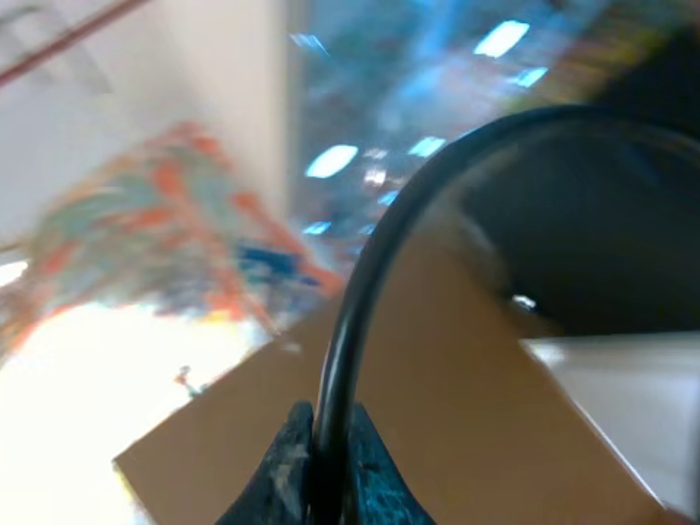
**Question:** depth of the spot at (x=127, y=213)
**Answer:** 2.68 m

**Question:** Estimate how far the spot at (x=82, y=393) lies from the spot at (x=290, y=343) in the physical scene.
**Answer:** 1.94 m

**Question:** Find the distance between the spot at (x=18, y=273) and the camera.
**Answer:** 2.36 m

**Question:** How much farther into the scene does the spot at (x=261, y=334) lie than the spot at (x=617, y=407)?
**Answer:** 1.75 m

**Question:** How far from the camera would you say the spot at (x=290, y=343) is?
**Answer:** 1.00 m

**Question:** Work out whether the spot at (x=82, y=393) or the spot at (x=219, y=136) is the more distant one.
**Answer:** the spot at (x=219, y=136)

